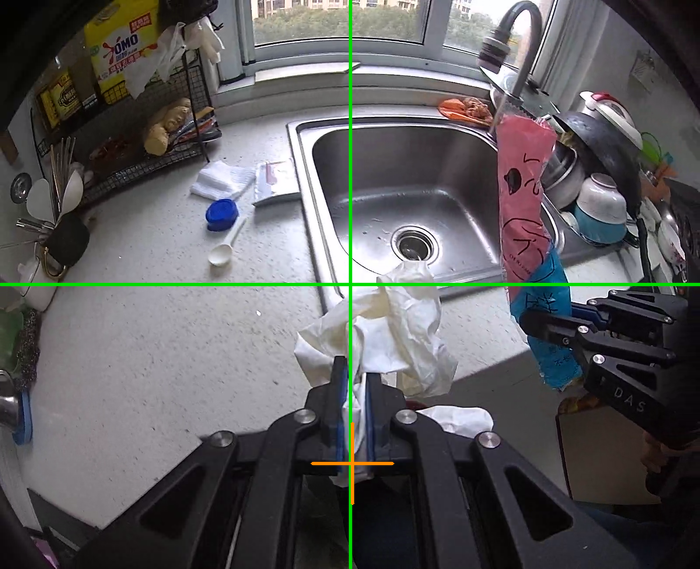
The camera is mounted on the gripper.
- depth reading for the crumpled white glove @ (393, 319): 12.1 cm
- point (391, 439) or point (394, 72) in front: point (391, 439)
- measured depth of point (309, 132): 40.6 cm
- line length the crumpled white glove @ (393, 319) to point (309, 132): 42.2 cm
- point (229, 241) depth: 28.4 cm
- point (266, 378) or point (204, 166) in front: point (266, 378)
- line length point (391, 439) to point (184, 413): 22.4 cm
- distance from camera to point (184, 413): 19.7 cm
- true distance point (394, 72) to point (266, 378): 61.0 cm
